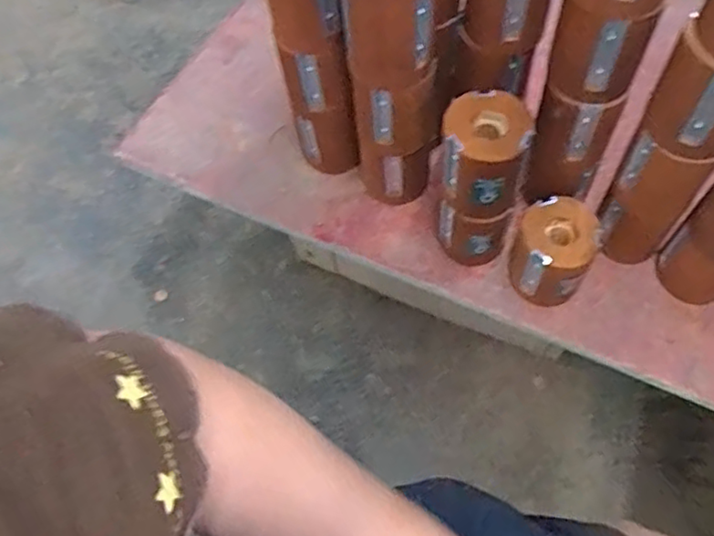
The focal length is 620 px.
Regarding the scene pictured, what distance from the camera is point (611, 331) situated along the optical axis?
646 mm

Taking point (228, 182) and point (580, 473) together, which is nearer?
point (228, 182)

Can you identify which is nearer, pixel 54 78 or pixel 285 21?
pixel 285 21

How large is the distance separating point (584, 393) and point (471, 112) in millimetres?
658

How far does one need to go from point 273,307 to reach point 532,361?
481 millimetres

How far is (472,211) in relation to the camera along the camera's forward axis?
60.0 centimetres

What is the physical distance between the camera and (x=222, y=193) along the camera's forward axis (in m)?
0.754

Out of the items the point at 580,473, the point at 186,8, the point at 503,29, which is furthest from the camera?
the point at 186,8

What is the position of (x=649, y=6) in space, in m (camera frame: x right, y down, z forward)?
(0.219, -0.194, 0.434)

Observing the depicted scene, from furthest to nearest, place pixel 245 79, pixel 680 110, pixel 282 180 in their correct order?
pixel 245 79 → pixel 282 180 → pixel 680 110

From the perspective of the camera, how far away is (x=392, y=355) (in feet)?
3.625

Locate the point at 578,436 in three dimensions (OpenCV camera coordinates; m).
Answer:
(0.364, 0.275, 1.005)

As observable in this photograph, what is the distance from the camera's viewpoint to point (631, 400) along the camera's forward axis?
1018 millimetres

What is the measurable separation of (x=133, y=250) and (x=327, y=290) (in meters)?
0.400

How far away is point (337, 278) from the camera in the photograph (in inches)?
46.45

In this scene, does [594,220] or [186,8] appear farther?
[186,8]

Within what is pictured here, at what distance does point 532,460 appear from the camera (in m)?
1.009

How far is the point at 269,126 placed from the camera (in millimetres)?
790

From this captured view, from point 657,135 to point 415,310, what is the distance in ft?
2.176

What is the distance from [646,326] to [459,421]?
0.468 m

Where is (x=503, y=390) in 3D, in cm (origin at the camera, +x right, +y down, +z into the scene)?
(25.2, 20.6, 104.9)

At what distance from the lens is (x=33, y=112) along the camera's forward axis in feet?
4.781

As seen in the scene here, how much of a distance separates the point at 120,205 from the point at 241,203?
0.678 metres
